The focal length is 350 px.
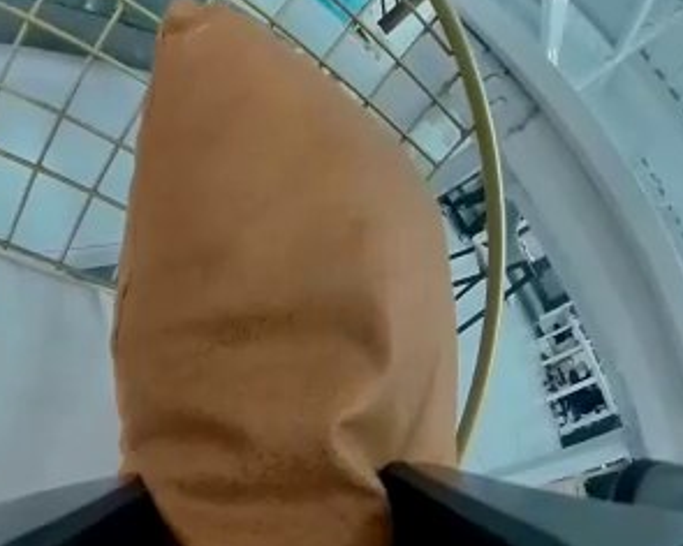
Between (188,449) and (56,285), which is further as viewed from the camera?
(56,285)

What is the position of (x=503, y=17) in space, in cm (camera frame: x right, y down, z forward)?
(13.6, -20.3, 24.6)

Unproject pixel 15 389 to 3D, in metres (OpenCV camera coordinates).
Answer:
(-0.171, 0.061, 0.130)

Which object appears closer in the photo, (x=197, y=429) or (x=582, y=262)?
(x=197, y=429)

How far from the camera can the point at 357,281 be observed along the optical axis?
0.264ft

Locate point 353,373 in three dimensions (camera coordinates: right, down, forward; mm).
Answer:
(3, 22, 76)

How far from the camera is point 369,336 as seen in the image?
8.0cm

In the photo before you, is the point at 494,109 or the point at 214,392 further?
the point at 494,109

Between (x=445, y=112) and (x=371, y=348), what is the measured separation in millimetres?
218

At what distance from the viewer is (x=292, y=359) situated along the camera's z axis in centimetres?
7.4

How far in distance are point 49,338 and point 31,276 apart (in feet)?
0.147

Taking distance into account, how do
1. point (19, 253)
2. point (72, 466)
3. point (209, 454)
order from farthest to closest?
point (19, 253)
point (72, 466)
point (209, 454)

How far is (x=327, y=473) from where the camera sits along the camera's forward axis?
0.219 ft

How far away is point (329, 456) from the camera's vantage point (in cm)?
6.7

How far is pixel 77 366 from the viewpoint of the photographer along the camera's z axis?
0.165 m

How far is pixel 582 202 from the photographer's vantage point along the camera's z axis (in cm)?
26.9

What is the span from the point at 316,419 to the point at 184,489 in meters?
0.034

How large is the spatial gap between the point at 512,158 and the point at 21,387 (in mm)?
389

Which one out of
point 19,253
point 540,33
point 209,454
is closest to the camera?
point 209,454

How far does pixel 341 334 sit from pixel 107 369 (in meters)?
0.181

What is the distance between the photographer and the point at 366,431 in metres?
0.074

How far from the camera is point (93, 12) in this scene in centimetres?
59.6

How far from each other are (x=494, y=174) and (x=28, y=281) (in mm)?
323
